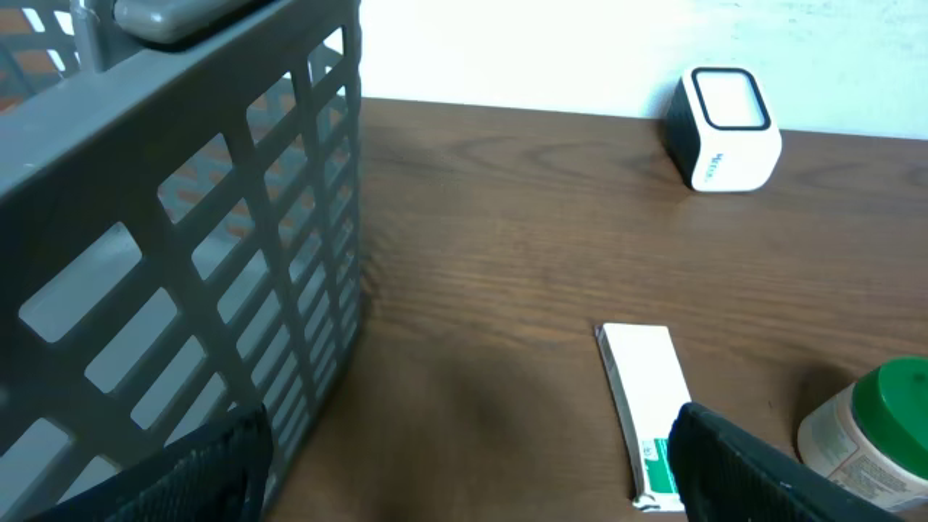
In this picture, the green lid at (x=891, y=390) is left of the gripper or right?
Answer:
It's right for the green lid at (x=891, y=390).
find the forward offset of the green lid at (x=891, y=390) from the fingertips along the gripper's axis
Give it in centimetres.
Answer:
That'd be 13.0 cm.
